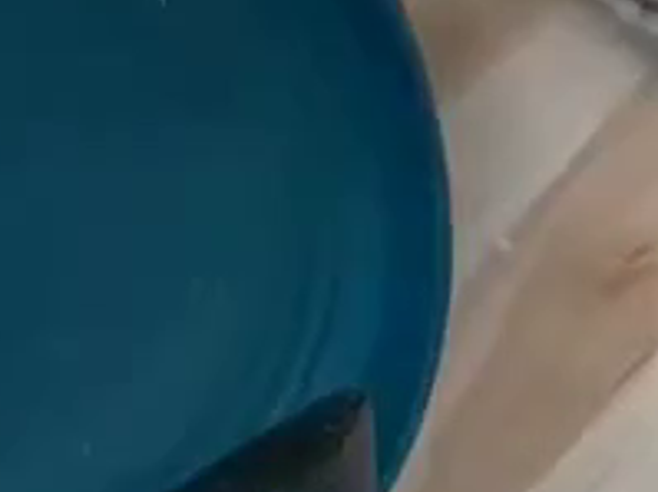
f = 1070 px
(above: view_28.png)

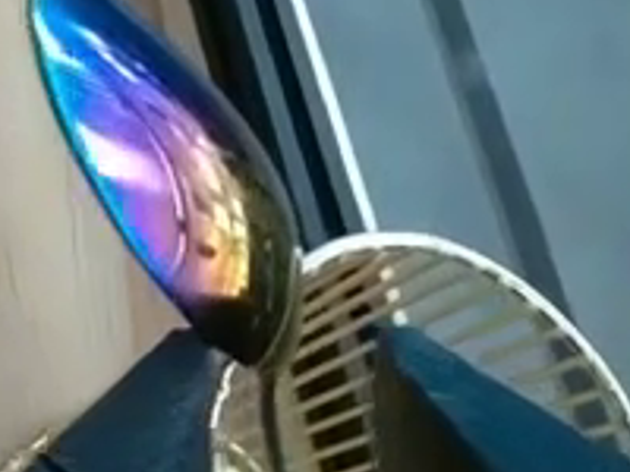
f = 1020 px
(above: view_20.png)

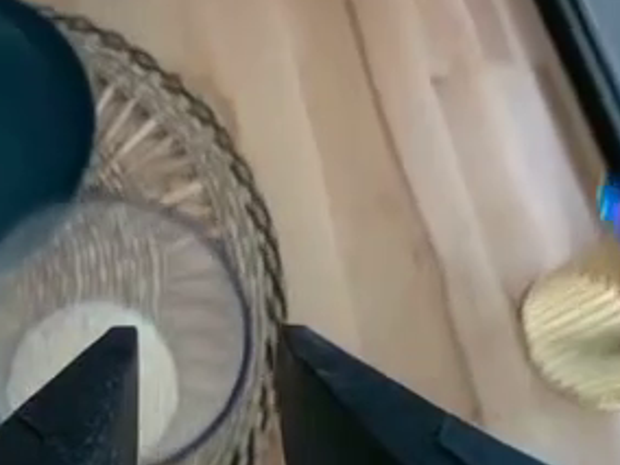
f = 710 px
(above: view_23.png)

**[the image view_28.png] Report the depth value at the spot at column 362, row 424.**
0.10m

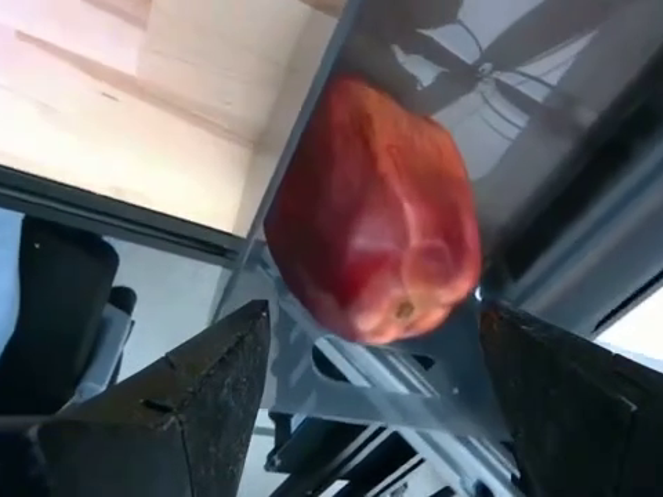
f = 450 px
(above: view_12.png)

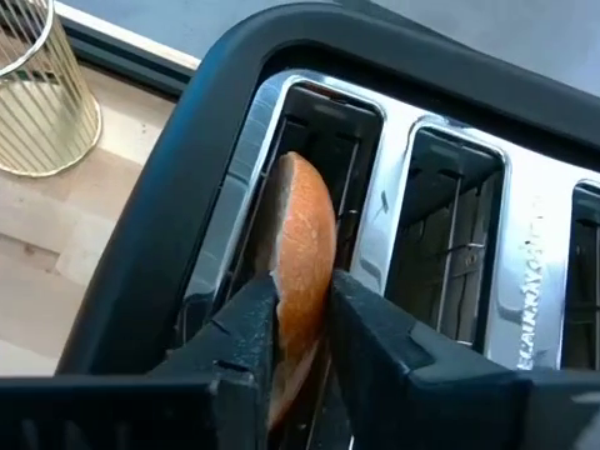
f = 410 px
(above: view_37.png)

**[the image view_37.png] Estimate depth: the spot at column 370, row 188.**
0.12m

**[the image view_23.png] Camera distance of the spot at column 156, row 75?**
0.41m

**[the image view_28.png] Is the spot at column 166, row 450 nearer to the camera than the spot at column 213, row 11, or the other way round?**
the spot at column 213, row 11

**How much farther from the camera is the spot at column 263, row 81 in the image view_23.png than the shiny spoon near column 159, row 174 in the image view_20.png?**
0.34m

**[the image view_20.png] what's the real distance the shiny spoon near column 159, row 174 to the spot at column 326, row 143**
0.17m

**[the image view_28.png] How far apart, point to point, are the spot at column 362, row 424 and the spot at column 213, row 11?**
0.10m

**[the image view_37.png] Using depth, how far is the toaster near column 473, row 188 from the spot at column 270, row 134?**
0.08m

